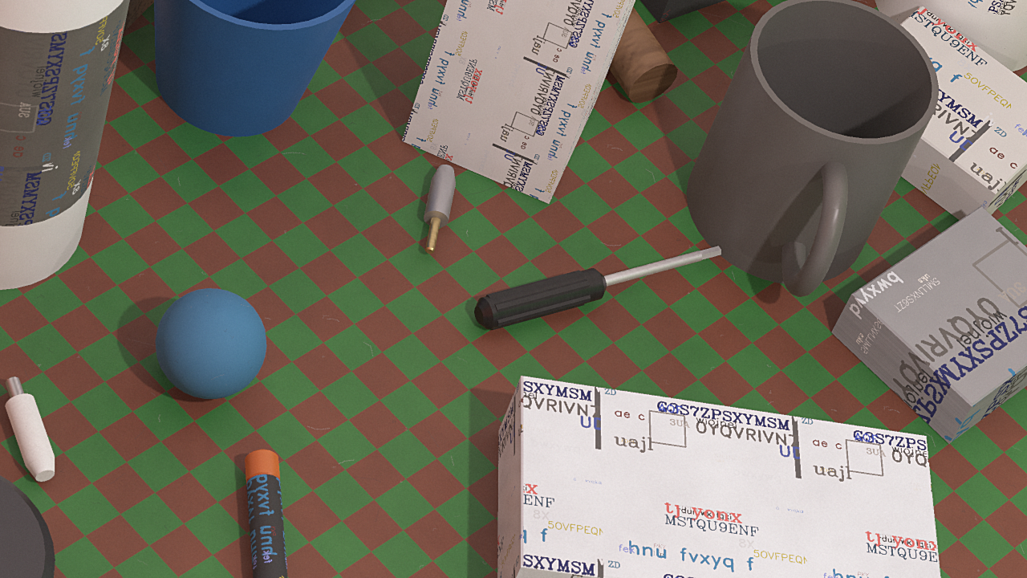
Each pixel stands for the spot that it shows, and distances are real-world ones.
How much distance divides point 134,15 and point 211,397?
205 millimetres

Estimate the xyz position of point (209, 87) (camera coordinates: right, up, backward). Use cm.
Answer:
(-12.4, 8.3, -123.4)

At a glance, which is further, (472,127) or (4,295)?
(472,127)

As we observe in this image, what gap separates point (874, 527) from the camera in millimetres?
1167

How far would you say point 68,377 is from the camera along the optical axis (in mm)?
1168

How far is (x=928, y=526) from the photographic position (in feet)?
3.85

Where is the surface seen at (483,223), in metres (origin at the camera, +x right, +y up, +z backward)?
(-0.013, 0.027, -1.267)

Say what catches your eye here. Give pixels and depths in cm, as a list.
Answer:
- plug (30, 431): 113.5 cm
- box (947, 324): 125.6 cm

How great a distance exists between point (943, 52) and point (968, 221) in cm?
10.0

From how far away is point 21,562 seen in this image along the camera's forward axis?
3.514 ft

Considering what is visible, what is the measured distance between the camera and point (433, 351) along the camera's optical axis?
4.000ft

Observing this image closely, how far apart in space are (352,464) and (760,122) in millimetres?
220

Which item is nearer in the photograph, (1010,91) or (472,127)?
(472,127)

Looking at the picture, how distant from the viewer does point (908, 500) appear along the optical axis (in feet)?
3.87

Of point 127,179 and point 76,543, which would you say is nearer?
point 76,543

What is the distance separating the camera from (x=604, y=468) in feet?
3.79

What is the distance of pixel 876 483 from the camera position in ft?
3.87

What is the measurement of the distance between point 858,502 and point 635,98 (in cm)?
24.0
